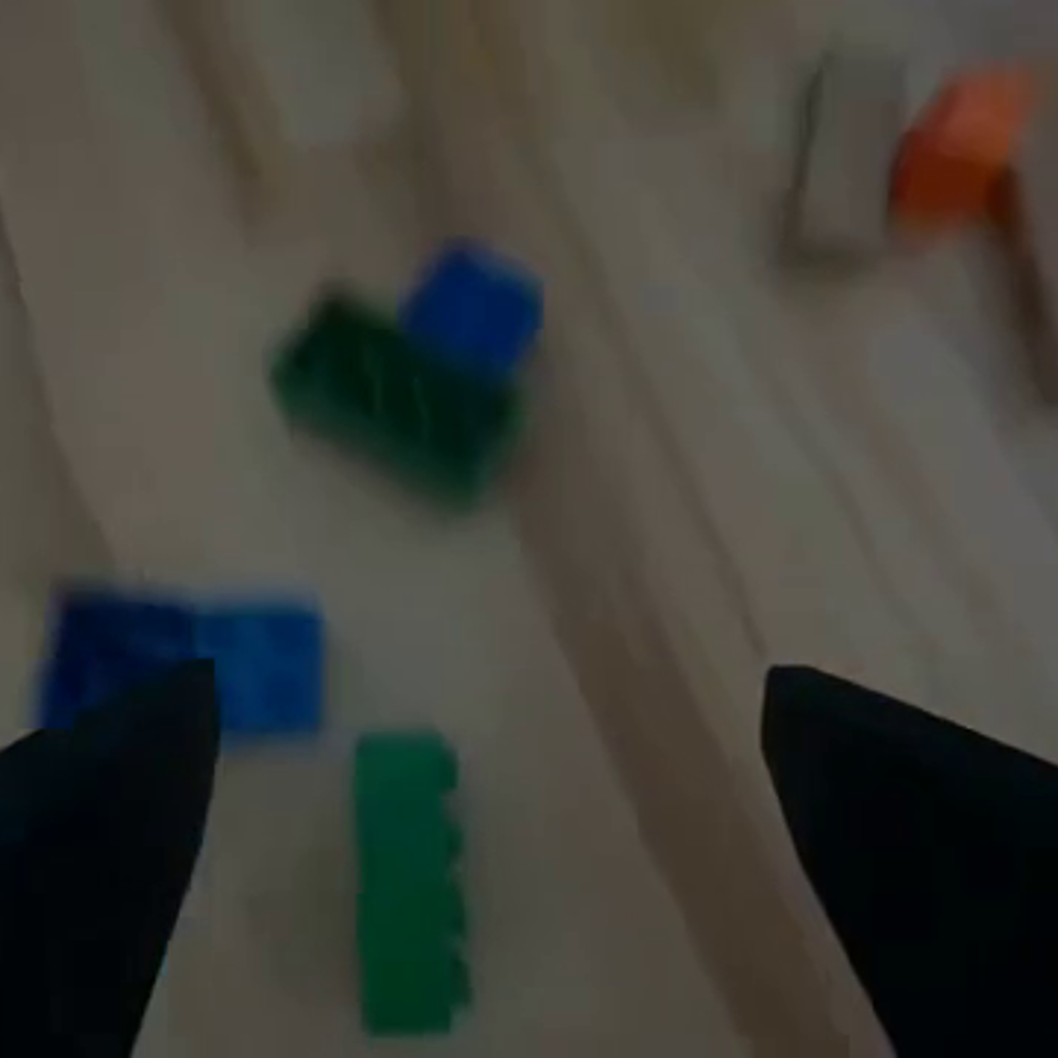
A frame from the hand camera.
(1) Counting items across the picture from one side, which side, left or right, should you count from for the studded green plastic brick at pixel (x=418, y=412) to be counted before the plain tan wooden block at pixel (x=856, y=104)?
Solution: Left.
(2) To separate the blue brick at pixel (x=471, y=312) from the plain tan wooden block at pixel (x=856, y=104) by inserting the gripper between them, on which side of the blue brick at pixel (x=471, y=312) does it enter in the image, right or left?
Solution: Right.
